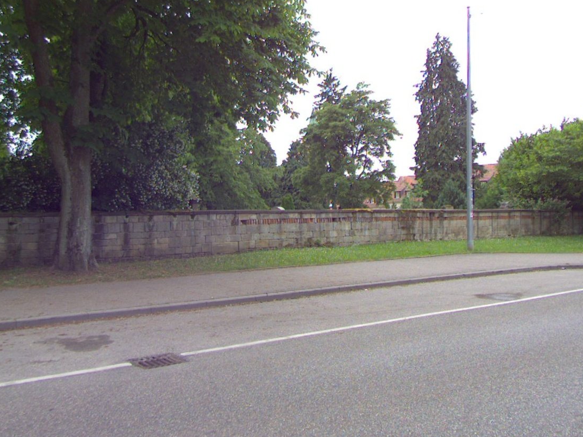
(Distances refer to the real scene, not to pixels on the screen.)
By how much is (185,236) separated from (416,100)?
47248mm

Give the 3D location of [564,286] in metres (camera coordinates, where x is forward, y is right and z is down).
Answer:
(10.81, 5.33, 1.27)

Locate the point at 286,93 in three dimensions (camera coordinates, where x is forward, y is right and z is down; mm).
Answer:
(15564, -172, -3623)

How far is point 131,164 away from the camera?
47.1 feet

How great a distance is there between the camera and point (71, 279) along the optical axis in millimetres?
10309

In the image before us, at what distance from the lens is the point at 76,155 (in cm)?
1167

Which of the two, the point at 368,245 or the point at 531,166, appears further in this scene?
the point at 531,166

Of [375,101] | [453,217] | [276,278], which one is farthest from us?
[375,101]

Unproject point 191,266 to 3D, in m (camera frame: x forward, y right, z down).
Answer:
(12.37, -2.41, 1.11)

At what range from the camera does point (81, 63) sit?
11.8m

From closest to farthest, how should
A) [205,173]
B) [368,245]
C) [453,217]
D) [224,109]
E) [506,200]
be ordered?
[224,109]
[368,245]
[453,217]
[506,200]
[205,173]

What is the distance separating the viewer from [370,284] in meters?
11.0

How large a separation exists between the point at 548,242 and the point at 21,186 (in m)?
18.4

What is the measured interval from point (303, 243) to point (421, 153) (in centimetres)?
4242

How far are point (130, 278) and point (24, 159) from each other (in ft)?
19.7

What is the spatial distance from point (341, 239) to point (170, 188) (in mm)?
6668

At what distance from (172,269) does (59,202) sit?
118 inches

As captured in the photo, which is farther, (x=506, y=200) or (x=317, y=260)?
(x=506, y=200)

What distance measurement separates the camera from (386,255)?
1562 centimetres

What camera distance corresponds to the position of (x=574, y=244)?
19.9 m

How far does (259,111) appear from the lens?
12533mm

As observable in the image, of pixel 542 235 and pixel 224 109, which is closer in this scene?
pixel 224 109

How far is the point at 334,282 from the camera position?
10.7 meters
